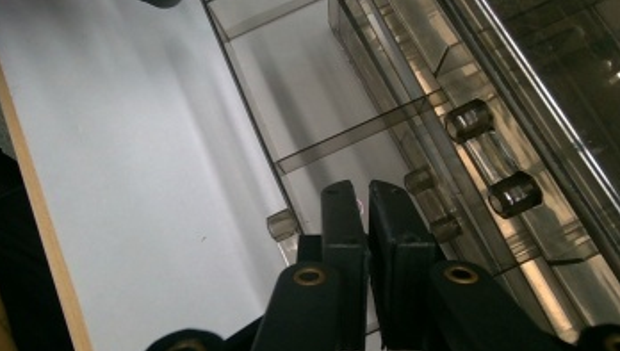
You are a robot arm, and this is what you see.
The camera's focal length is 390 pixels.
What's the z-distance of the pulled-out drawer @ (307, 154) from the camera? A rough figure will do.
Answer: 20 cm
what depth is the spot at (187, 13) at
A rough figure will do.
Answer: 23 cm
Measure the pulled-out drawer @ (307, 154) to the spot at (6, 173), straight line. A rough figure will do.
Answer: 43 cm
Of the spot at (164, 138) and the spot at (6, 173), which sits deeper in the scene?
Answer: the spot at (6, 173)
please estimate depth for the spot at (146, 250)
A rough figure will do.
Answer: 20 cm
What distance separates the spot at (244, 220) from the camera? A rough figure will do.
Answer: 20 cm
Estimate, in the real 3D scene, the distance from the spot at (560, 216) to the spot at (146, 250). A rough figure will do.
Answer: 18 cm
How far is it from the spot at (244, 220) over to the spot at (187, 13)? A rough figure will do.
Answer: 13 cm
